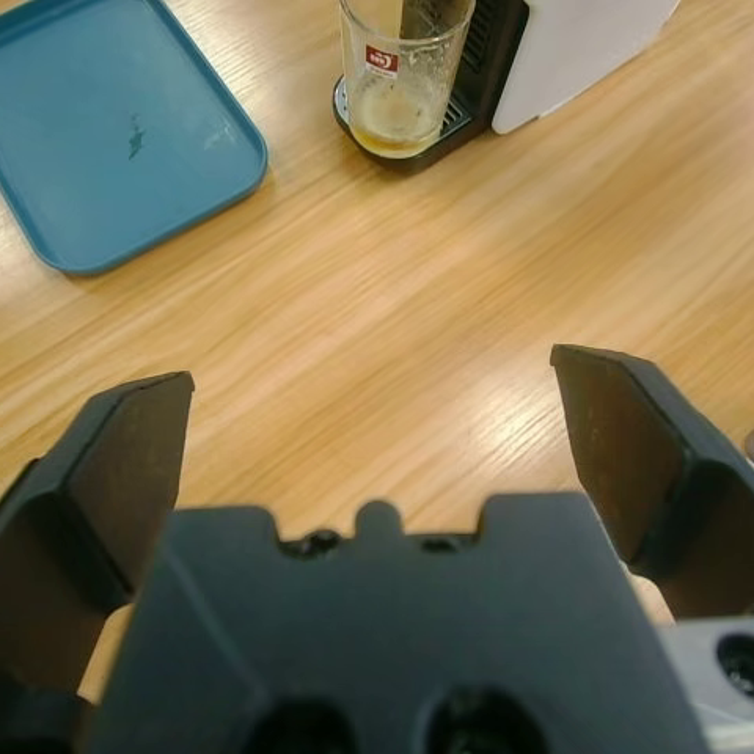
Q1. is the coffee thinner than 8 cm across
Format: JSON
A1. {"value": true}

